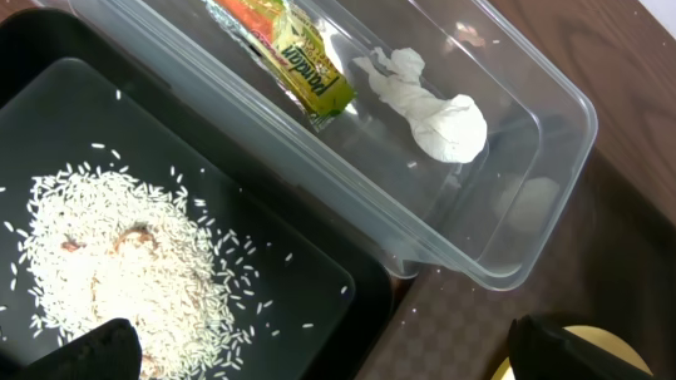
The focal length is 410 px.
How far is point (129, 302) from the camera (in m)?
0.247
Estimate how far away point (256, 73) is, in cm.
27.9
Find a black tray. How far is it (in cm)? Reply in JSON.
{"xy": [292, 281], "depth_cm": 28.0}
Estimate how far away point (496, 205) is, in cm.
26.4
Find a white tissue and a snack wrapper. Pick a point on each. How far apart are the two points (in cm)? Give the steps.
White tissue: at (432, 107), depth ≈ 28.2 cm
Snack wrapper: at (275, 44), depth ≈ 27.8 cm
Offset in the image plane ≈ 11.6 cm
Depth offset = 28.2 - 27.8 = 0.4 cm
Distance = √(offset in the image plane² + depth offset²) = √(11.6² + 0.4²) = 11.6 cm
